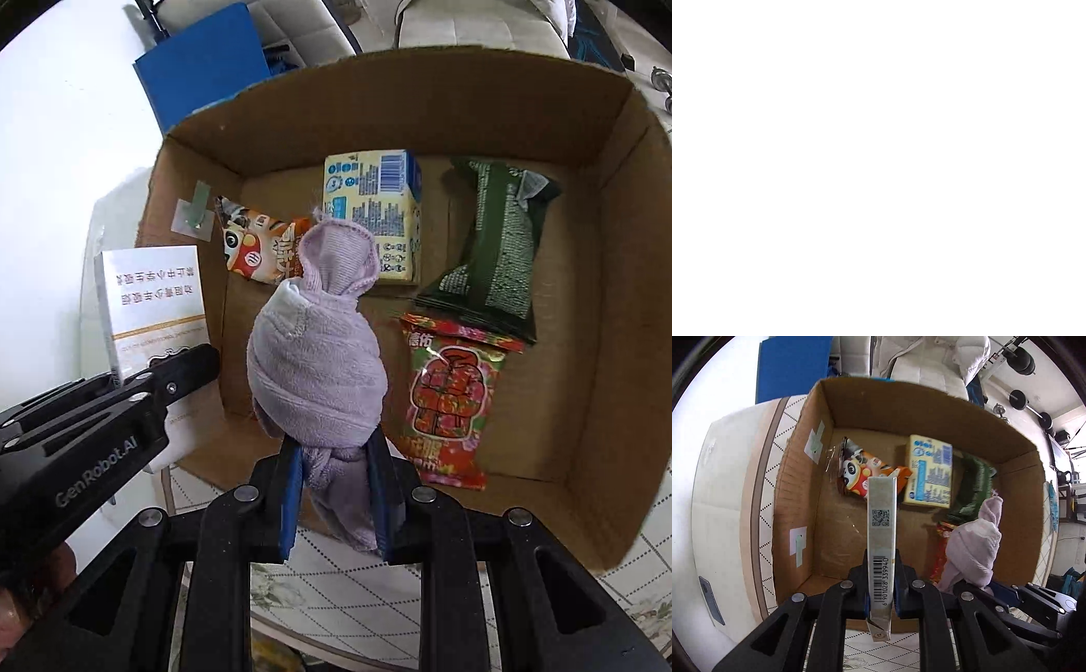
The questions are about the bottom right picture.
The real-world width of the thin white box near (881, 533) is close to 0.5in.
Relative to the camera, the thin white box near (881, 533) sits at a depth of 2.8in.
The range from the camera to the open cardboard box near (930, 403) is 5.7in.
